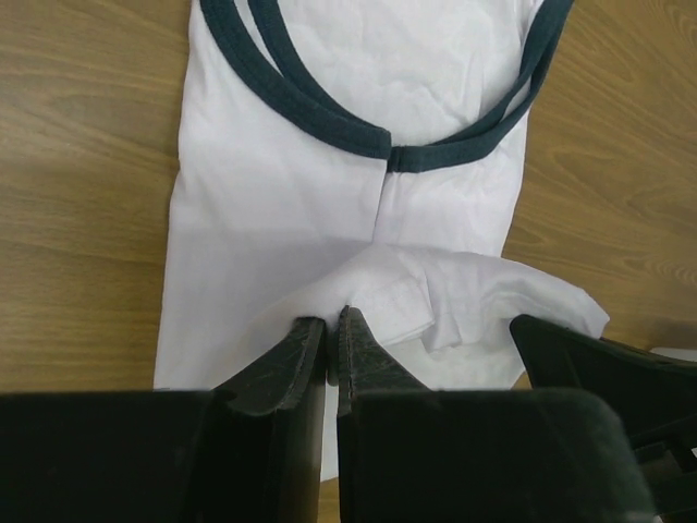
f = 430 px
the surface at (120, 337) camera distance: 22 centimeters
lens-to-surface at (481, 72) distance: 30 centimeters
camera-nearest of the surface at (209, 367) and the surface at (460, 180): The surface at (209, 367)
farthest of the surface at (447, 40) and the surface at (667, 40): The surface at (667, 40)
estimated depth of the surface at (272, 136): 23 centimeters
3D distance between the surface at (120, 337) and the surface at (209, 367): 5 centimeters
